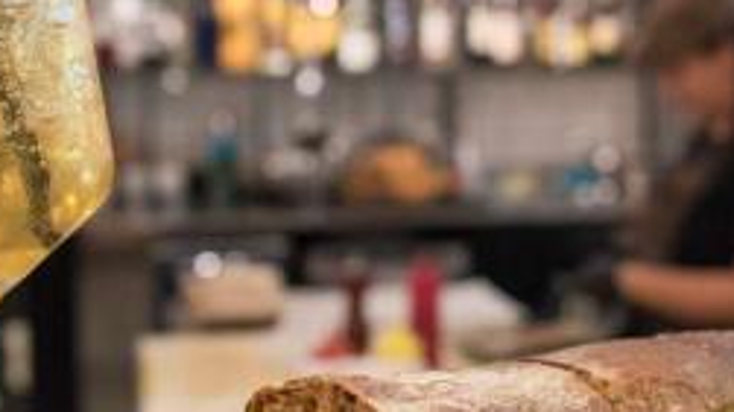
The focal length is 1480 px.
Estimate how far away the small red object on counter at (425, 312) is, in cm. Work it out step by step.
Edges: (427, 256), (427, 368)
Actual size ~ 21.0 cm
Size in the image = 368 - 256 = 112 px
Depth = focal length * actual size / size in the image = 1480 * 21.0 / 112 = 277.5 cm
